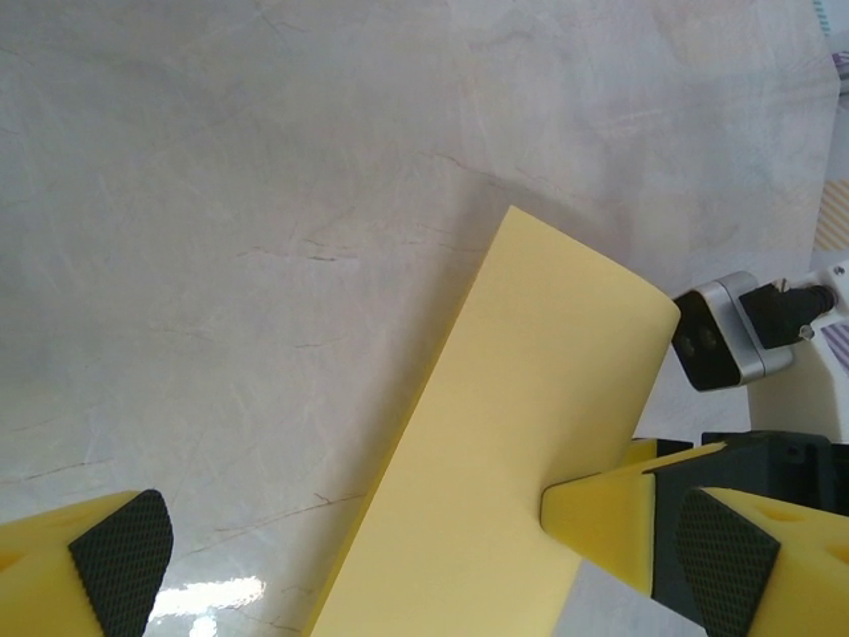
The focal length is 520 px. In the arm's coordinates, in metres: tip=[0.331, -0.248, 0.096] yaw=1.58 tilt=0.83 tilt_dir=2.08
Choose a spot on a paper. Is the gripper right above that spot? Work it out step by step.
Paper: at (518, 438)
Where the gripper would land: (232, 427)
Error right in the picture ≈ 0.092 m
Error up in the picture ≈ -0.017 m
Picture right, in the arm's axes = (cos(yaw), sin(yaw)) = (cos(1.58), sin(1.58)) = (-0.009, 1.000)
Picture up, in the arm's axes = (-sin(yaw), cos(yaw)) = (-1.000, -0.009)
Move = error right * picture right + error up * picture up = 0.092 * (-0.009, 1.000) + (-0.017) * (-1.000, -0.009) = (0.016, 0.092) m
Target = tip + move = (0.331, -0.248) + (0.016, 0.092) = (0.347, -0.156) m
Length of the move = sqrt(0.016^2 + 0.092^2) = 0.093 m
Lined up (within 0.02 m)? 0.093 >= 0.02, so no
